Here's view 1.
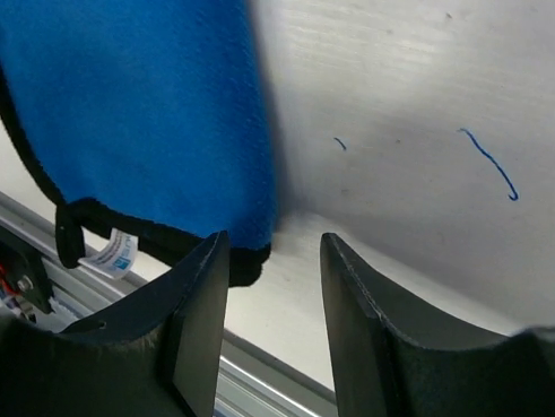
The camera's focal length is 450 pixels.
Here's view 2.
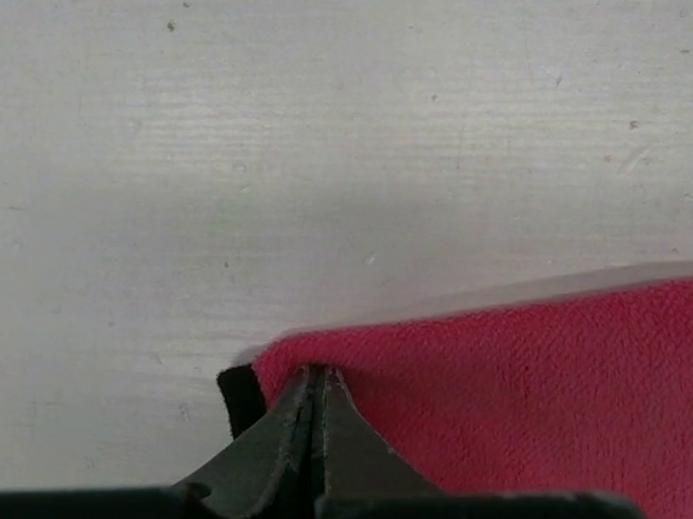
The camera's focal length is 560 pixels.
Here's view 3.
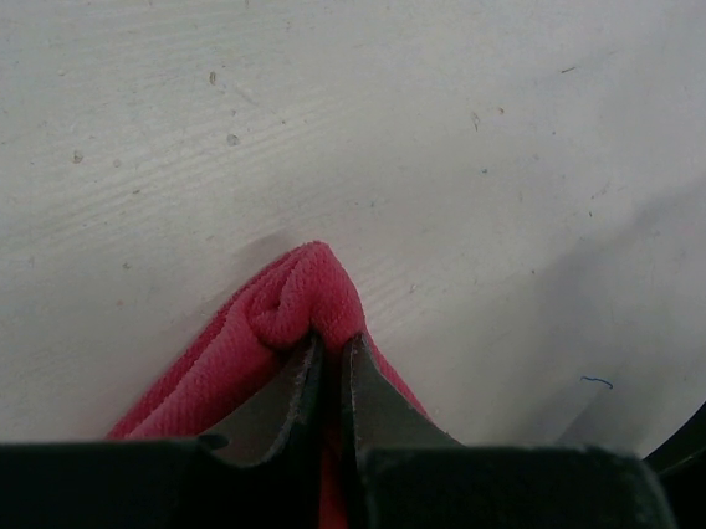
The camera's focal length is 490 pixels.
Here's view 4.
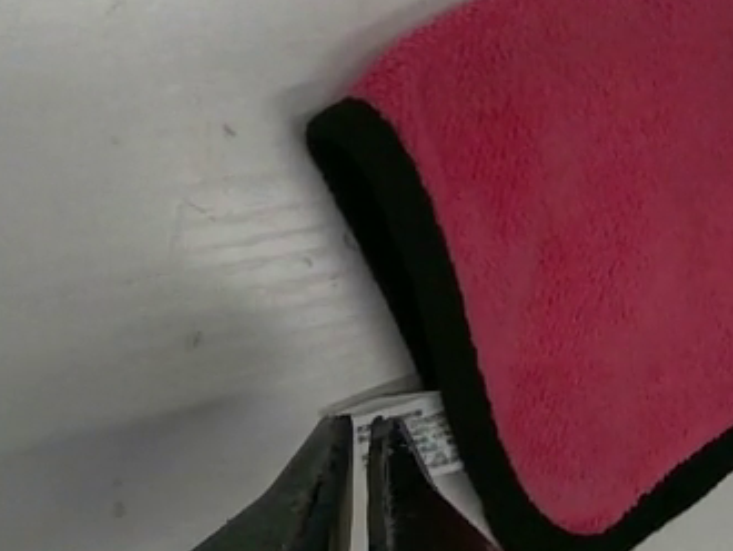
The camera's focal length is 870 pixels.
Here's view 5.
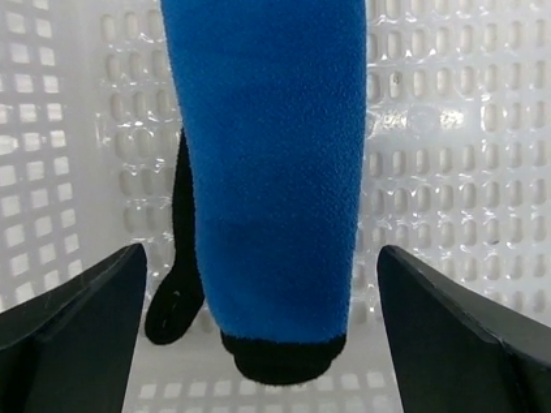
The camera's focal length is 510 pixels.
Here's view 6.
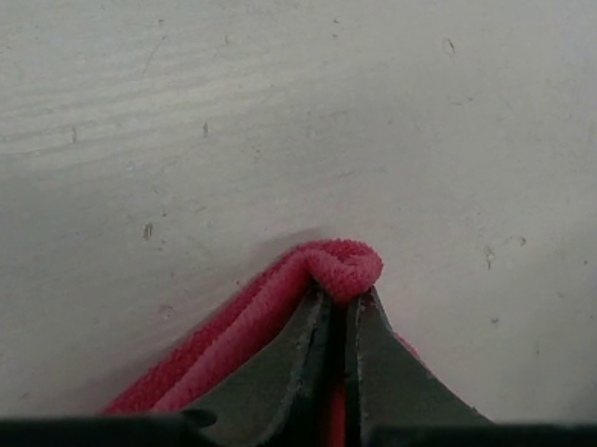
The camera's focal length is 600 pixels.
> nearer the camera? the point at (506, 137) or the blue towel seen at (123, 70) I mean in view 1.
point at (506, 137)
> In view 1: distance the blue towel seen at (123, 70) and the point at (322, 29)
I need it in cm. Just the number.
7.3
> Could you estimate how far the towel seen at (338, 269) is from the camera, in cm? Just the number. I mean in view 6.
13.4
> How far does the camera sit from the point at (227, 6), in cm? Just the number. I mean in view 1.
12.5
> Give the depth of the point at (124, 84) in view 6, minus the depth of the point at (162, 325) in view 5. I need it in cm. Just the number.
-7.6
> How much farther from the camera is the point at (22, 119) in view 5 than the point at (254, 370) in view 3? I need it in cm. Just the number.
4.6
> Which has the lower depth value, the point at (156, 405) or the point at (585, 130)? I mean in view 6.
point at (156, 405)
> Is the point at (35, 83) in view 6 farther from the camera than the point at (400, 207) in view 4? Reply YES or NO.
NO
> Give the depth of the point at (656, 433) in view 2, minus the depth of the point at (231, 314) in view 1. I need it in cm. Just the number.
-9.3
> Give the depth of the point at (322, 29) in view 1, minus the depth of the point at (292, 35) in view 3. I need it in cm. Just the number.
-2.9
